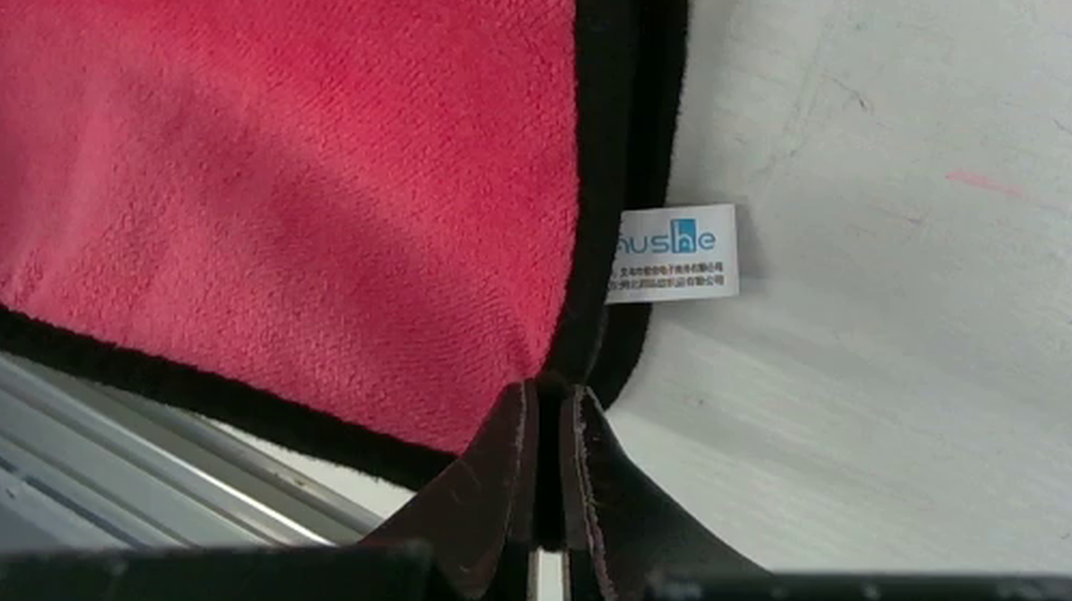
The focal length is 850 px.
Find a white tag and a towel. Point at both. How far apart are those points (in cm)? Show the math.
White tag: at (677, 254), depth ≈ 18.9 cm
Towel: at (263, 138), depth ≈ 21.3 cm
Offset across the image ≈ 10.6 cm
Depth offset = 21.3 - 18.9 = 2.4 cm
Total distance = sqrt(offset across the image^2 + depth offset^2) = sqrt(10.6^2 + 2.4^2) = 10.9 cm
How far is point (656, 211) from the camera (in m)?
0.187
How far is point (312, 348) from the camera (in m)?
0.218
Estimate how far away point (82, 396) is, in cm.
33.4
